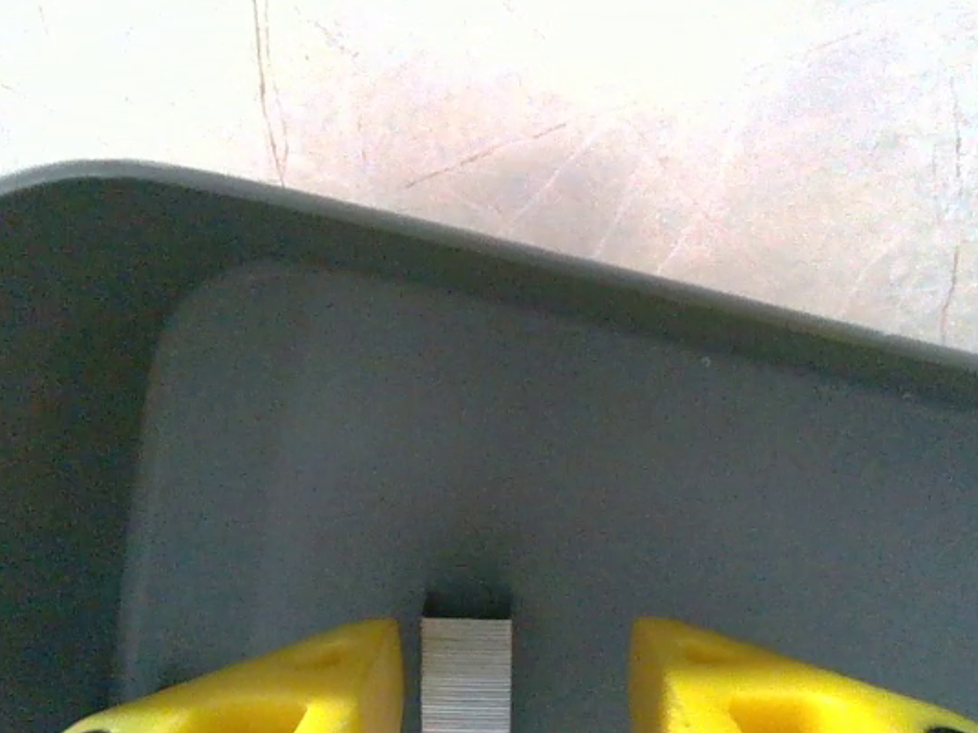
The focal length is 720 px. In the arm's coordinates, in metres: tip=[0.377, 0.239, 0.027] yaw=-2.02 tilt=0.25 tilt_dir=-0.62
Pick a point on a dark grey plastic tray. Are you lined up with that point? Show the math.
Dark grey plastic tray: at (273, 408)
Spot straight below the gripper: (512, 646)
Gap right in the picture: about -0.033 m
Gap up in the picture: about 0.031 m
Picture right, in the arm's axes = (cos(yaw), sin(yaw)) = (cos(-2.02), sin(-2.02)) = (-0.434, -0.901)
Picture up, in the arm's axes = (-sin(yaw), cos(yaw)) = (0.901, -0.434)
Move = gap right * picture right + gap up * picture up = -0.033 * (-0.434, -0.901) + 0.031 * (0.901, -0.434) = (0.042, 0.016) m
Target = tip + move = (0.377, 0.239) + (0.042, 0.016) = (0.419, 0.255) m
Length of the move = sqrt(0.042^2 + 0.016^2) = 0.045 m
Lined up (within 0.02 m)? 0.045 >= 0.02, so no
